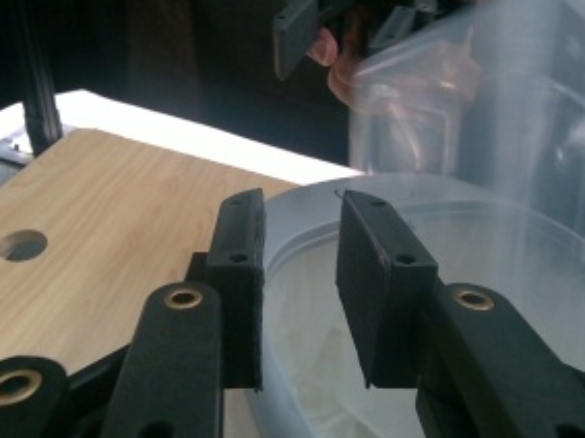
Looking at the spot at (468, 220) and the spot at (85, 279), the one further back is the spot at (85, 279).
From where the picture was taken, the spot at (77, 310) is about 420 mm away.
Relative to the camera, the spot at (11, 403) sits at a depth of 49 mm.
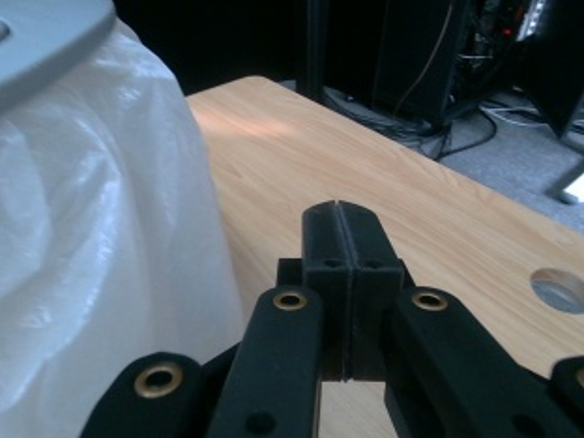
Looking at the spot at (532, 160) and the plastic bag at pixel (40, 227), the one further back is the spot at (532, 160).
From where the picture was taken, the spot at (124, 350) is about 102 mm away.
Relative to the camera, the spot at (547, 131) sits at a depth of 1711 mm.
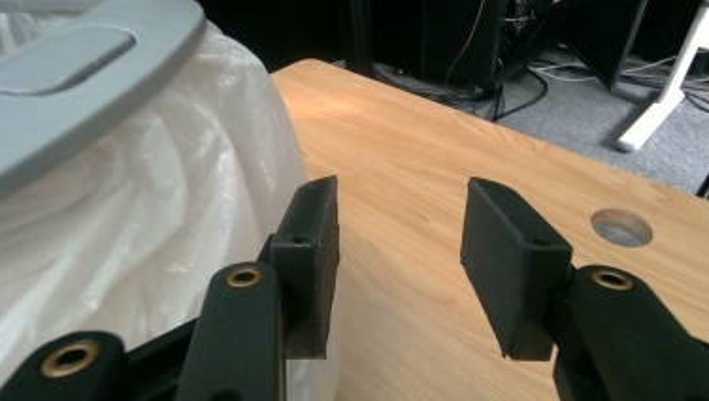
Looking at the spot at (508, 23) and the bag at pixel (151, 204), the one further back is the spot at (508, 23).
From where the picture was taken, the spot at (440, 140) is about 495 mm away.
Relative to the camera, the spot at (280, 66) sits at a depth of 1542 mm.
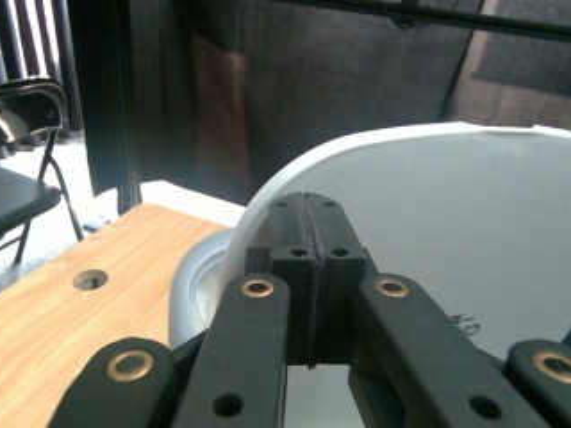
Looking at the spot at (191, 118) and the spot at (11, 57), the one further back is the spot at (11, 57).
From where the picture was taken, the spot at (63, 343) is about 460 mm away.
Relative to the camera, the spot at (216, 75) sits at a depth of 1478 mm.
